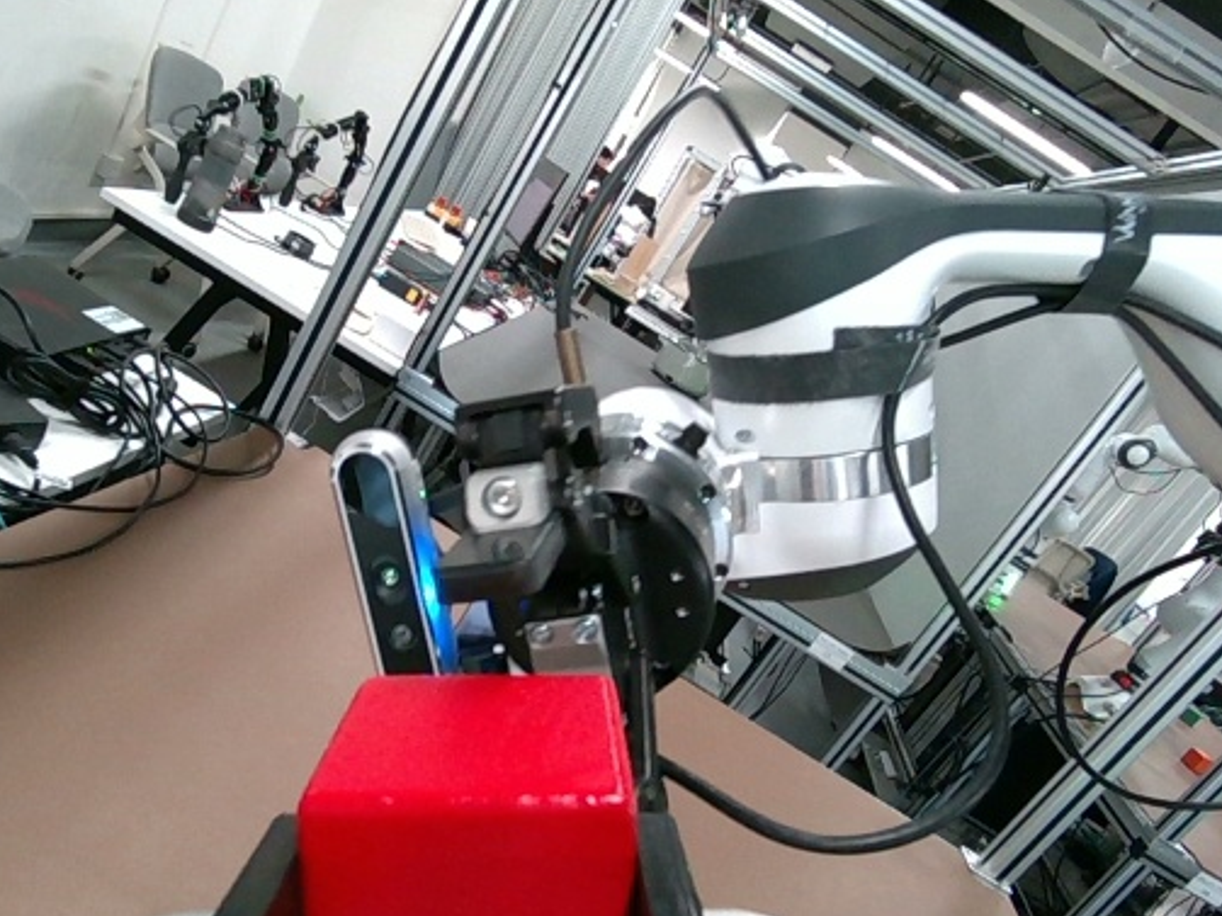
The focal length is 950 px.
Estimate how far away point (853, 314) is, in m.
0.359
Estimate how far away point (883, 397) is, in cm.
36.7
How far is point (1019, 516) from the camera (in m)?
2.210
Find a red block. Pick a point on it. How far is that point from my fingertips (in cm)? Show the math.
Where the fingertips would meet: pixel (470, 864), depth: about 16.4 cm
Red block: pixel (470, 800), depth: about 14.2 cm
Ahead = object depth - fingertip depth = 14.2 - 16.4 = -2.2 cm
Right of the fingertips: about 0.1 cm
Down from the fingertips: about -1.8 cm
Distance = sqrt(ahead^2 + right^2 + down^2) = sqrt((-2.2)^2 + 0.1^2 + (-1.8)^2) = 2.8 cm
